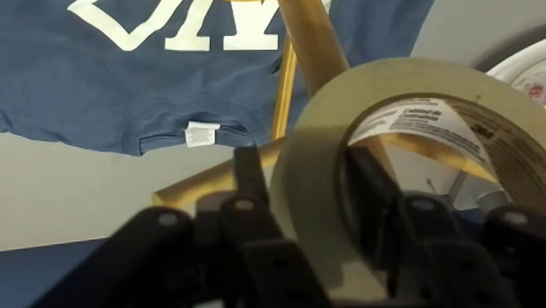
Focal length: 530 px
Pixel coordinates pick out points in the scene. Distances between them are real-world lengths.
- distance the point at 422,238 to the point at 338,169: 5.3 centimeters.
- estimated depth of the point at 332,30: 27.3 centimeters.
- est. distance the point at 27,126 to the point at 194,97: 17.0 centimeters.
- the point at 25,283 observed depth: 82.5 centimeters.
